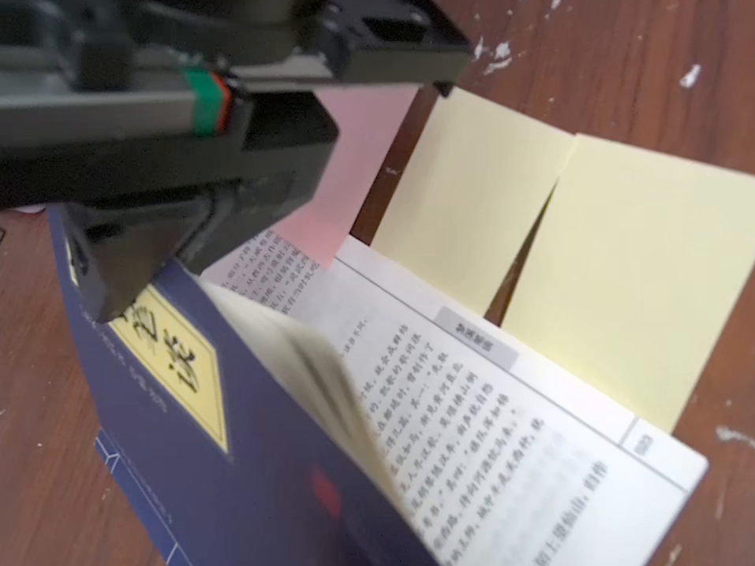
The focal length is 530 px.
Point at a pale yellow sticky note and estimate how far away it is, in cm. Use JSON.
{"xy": [652, 235], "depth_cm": 15.5}
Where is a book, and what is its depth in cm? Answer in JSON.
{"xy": [505, 461], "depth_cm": 15.5}
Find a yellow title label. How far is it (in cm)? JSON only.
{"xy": [158, 333], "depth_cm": 12.7}
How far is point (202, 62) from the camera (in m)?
0.075
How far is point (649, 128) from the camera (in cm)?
16.4
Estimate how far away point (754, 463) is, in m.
0.129
